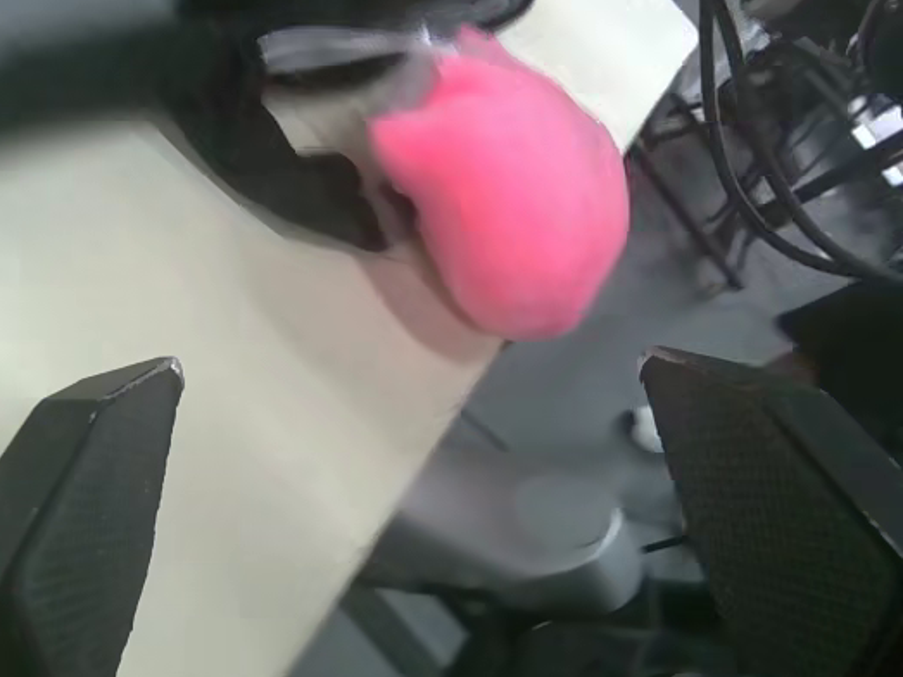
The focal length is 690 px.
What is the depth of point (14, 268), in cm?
13.6
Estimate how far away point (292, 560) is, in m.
0.14
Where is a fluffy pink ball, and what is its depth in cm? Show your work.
Location: (508, 202)
Endpoints: (416, 100), (600, 287)
Apparent size = √((600 - 416)² + (287 - 100)²) = 262 px
True size ≈ 7.7 cm
Distance = focal length × true size / apparent size = 690 × 7.7 / 262 = 20.3 cm
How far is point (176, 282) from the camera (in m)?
0.16
